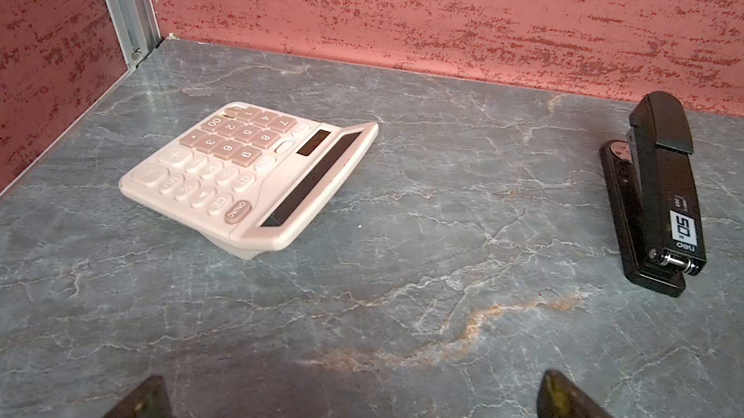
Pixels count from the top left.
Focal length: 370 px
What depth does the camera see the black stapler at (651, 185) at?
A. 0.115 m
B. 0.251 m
B. 0.251 m
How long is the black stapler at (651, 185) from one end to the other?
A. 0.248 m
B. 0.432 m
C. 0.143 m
C. 0.143 m
